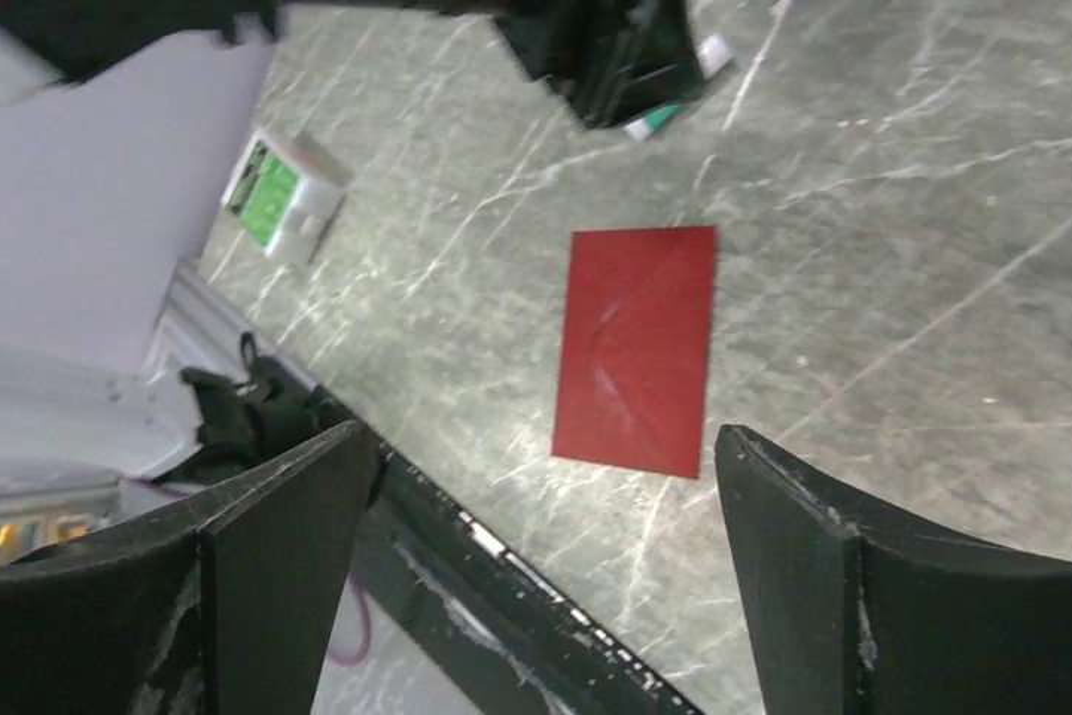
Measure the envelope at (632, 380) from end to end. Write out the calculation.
True span ≈ 16.4 cm
Endpoints: (624, 467), (647, 230)
Apparent span = √((647 - 624)² + (467 - 230)²) = 238 px
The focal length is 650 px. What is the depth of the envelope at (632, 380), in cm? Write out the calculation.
Depth = focal length × true span / apparent span = 650 × 16.4 / 238 = 44.8 cm
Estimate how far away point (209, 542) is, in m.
0.083
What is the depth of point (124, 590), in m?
0.067
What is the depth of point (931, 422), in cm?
35.5
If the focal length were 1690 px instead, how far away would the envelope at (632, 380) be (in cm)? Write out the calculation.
Depth = focal length × true span / apparent span = 1690 × 16.4 / 238 = 116.5 cm
